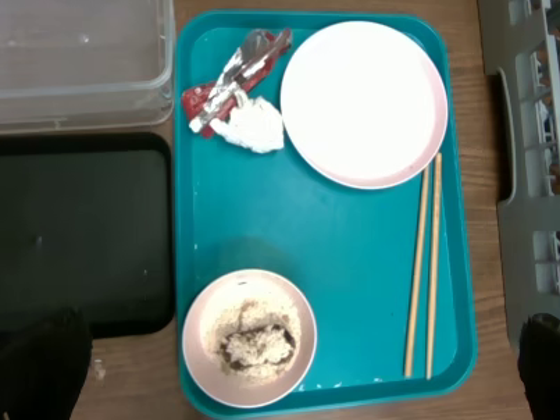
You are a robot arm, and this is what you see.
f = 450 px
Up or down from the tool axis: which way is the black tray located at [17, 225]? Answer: To aim directly at the black tray located at [17, 225], the end effector must shift, in its own frame, down.
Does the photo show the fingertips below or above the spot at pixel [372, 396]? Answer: In the photo, the fingertips are above the spot at pixel [372, 396].
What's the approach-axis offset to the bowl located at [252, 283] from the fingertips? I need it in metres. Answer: About 0.269 m along the axis.
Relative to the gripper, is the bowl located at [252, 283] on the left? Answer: yes
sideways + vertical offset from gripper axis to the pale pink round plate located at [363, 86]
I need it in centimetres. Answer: The in-plane displacement from the gripper axis to the pale pink round plate located at [363, 86] amounts to 6.3 cm right and 6.6 cm down.
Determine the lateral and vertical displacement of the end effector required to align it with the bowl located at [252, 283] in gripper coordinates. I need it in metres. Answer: Aligning the claw with the bowl located at [252, 283] in the tool frame takes 0.052 m left and 0.213 m down.
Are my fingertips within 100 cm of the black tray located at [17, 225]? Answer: yes
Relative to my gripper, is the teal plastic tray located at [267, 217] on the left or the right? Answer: Easy: left.
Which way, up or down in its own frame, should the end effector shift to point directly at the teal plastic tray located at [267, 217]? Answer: In the end effector's frame, the vertical direction toward the teal plastic tray located at [267, 217] is down.
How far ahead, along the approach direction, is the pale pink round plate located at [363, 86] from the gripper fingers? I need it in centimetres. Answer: 42.4 cm more.
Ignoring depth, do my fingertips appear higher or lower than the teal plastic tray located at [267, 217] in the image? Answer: In the image, the fingertips appear lower than the teal plastic tray located at [267, 217].
